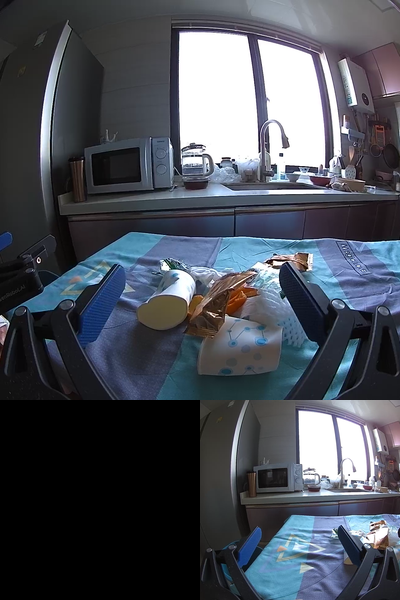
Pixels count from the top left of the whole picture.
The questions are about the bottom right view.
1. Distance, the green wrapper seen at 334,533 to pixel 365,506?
678 millimetres
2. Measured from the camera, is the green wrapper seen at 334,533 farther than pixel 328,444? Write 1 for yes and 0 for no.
0
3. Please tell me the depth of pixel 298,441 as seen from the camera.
1185 millimetres
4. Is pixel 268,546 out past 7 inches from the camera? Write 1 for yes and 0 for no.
1
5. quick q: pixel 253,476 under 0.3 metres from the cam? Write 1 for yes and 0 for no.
0
